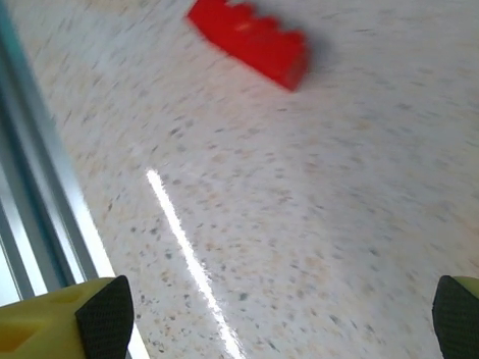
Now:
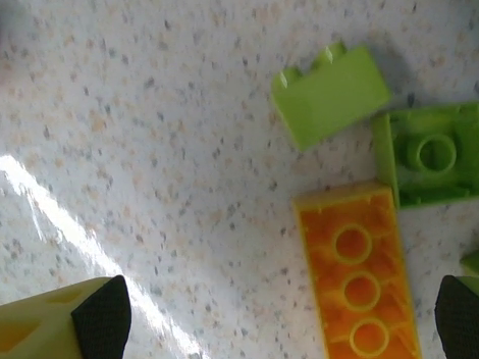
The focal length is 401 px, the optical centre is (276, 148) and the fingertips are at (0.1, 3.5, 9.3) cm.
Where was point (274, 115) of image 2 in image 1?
out of view
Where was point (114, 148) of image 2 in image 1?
[369, 144]
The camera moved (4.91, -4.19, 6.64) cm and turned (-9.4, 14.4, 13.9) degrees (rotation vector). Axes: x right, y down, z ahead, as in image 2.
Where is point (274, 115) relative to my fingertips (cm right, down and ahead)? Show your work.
In image 1: out of view, so can't triangulate
Depth by eye: about 14.8 cm
Right of the camera = (x - centre x) * depth / focal length = (274 - 276) * 14.8 / 401 = -0.1 cm
Down from the camera = (y - centre y) * depth / focal length = (115 - 148) * 14.8 / 401 = -1.2 cm
Offset = (right, down, depth) - fingertips = (-0.1, -1.2, 14.8) - (0.1, 3.5, 9.3) = (-0.2, -4.7, 5.5) cm
Between the fingers? no
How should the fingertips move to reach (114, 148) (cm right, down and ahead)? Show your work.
In image 1: (369, 144)
Lens distortion: small
With the camera's turn undone = (369, 144) rotated by (9.4, -14.4, -13.9) degrees = (256, 69)
Disparity in x = 256 - 114 = 142 px
Pixels from centre = 256 - 276 = -20 px
Depth = (focal length * move right - pixels from centre * move ahead) / disparity = (401 * 4.91 - (-20) * 6.64) / 142 = (1968.91 - (-132.8)) / 142 = 2101.71 / 142 = 14.8 cm
Right of the camera = (x - centre x) * depth / focal length = (114 - 276) * 14.8 / 401 = -6.0 cm
Down from the camera = (y - centre y) * depth / focal length = (148 - 148) * 14.8 / 401 = 0.0 cm
Offset = (right, down, depth) - fingertips = (-6.0, 0.0, 14.8) - (0.1, 3.5, 9.3) = (-6.1, -3.5, 5.5) cm
Between the fingers? no
